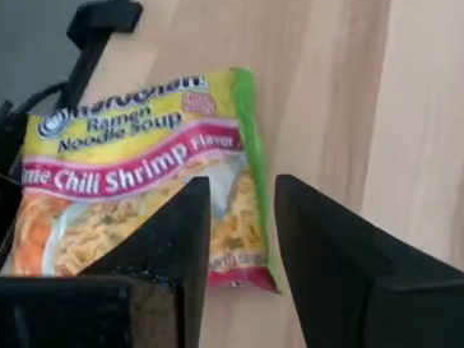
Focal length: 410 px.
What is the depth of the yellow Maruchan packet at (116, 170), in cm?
21.5
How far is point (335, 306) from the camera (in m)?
0.07
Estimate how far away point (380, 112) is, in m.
0.21
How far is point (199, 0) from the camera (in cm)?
29.3
